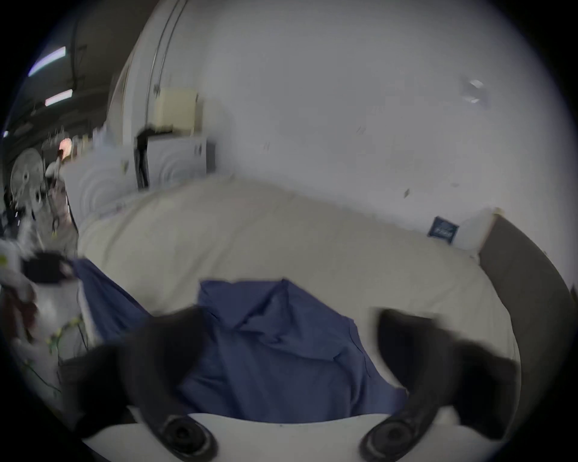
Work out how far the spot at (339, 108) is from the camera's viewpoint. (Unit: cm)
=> 81.2
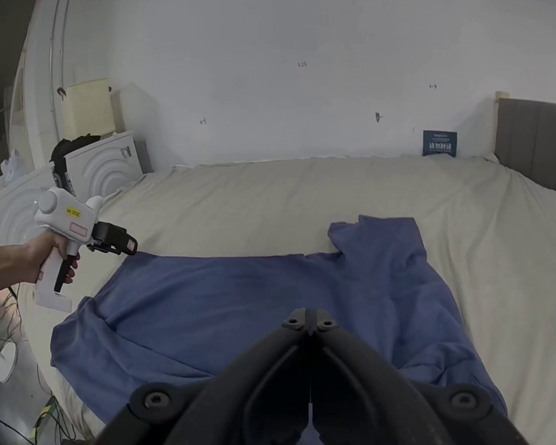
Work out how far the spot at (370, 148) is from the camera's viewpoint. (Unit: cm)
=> 97.2
